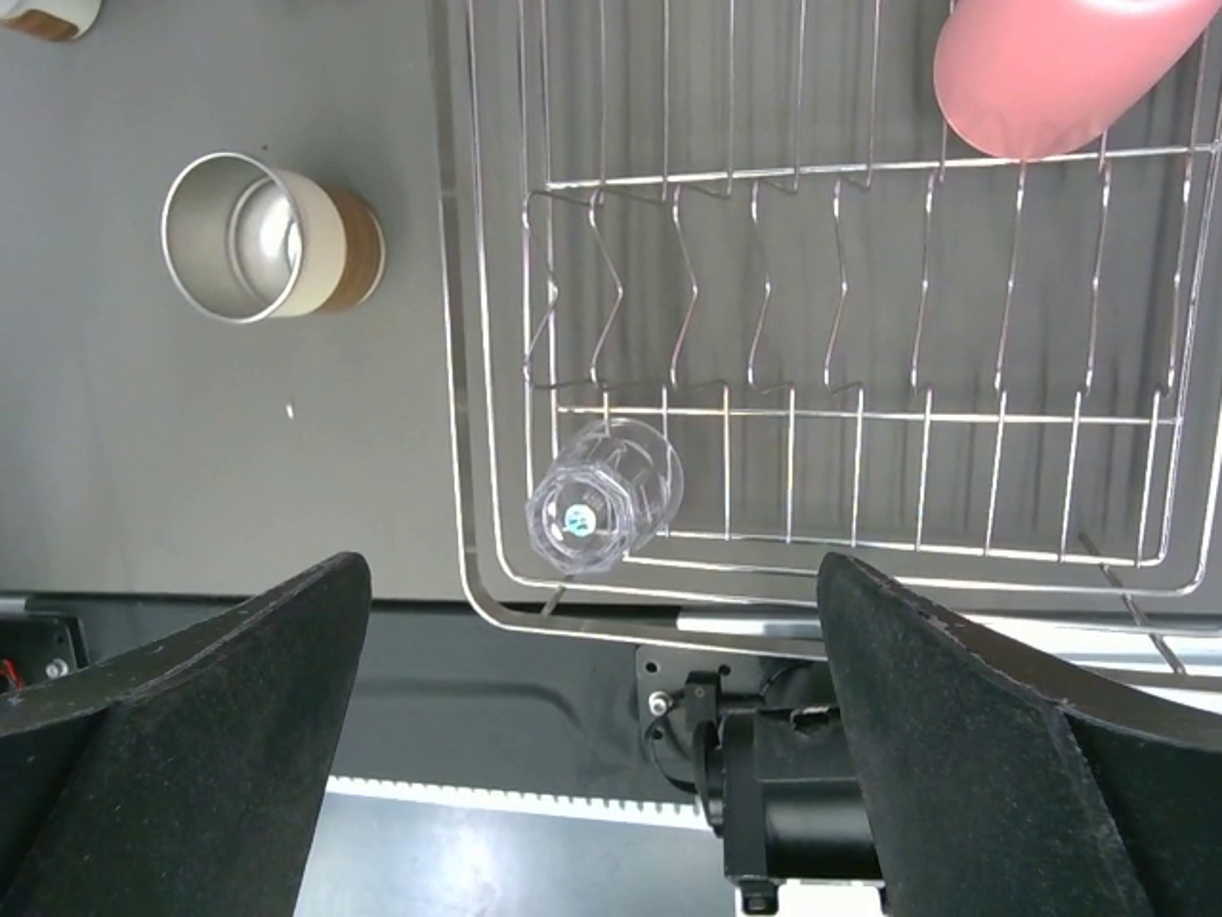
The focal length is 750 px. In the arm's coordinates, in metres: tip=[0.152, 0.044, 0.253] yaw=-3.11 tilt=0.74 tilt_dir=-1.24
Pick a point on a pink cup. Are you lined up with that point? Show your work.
Pink cup: pixel (1051, 65)
Where the gripper would land if it went straight down: (722, 427)
Offset right in the image ≈ 0.109 m
Offset up in the image ≈ 0.131 m
Image right, in the arm's axes = (cos(yaw), sin(yaw)) = (cos(-3.11), sin(-3.11)) = (-1.000, -0.032)
Image up, in the arm's axes = (-sin(yaw), cos(yaw)) = (0.032, -1.000)
Move = offset right × image right + offset up × image up = 0.109 × (-1.000, -0.032) + 0.131 × (0.032, -1.000) = (-0.105, -0.134) m
Target = tip + move = (0.152, 0.044) + (-0.105, -0.134) = (0.047, -0.090) m
Length of the move = √((-0.105)² + (-0.134)²) = 0.170 m
Lined up (within 0.02 m)? 0.170 ≥ 0.02, so no
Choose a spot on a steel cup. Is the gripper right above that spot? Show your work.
Steel cup: pixel (270, 234)
Where the gripper would land if it went straight down: (722, 427)
Offset right in the image ≈ -0.240 m
Offset up in the image ≈ 0.099 m
Image right, in the arm's axes = (cos(yaw), sin(yaw)) = (cos(-3.11), sin(-3.11)) = (-1.000, -0.032)
Image up, in the arm's axes = (-sin(yaw), cos(yaw)) = (0.032, -1.000)
Move = offset right × image right + offset up × image up = -0.240 × (-1.000, -0.032) + 0.099 × (0.032, -1.000) = (0.243, -0.091) m
Target = tip + move = (0.152, 0.044) + (0.243, -0.091) = (0.395, -0.047) m
Length of the move = √(0.243² + (-0.091)²) = 0.259 m
Lined up (within 0.02 m)? 0.259 ≥ 0.02, so no
